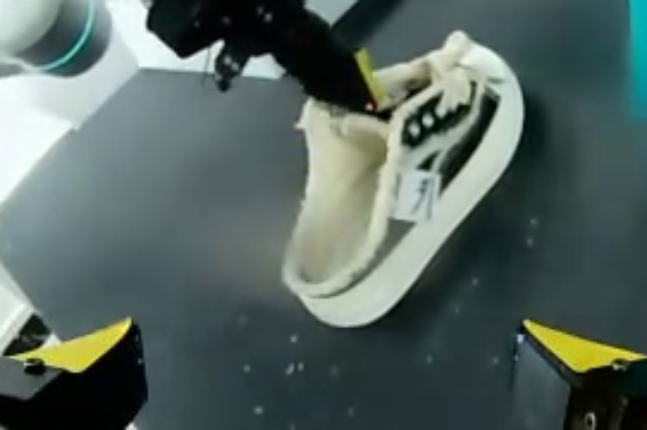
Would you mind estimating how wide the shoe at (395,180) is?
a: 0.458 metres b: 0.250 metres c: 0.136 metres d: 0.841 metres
c
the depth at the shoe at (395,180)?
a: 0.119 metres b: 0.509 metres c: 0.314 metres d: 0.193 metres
c
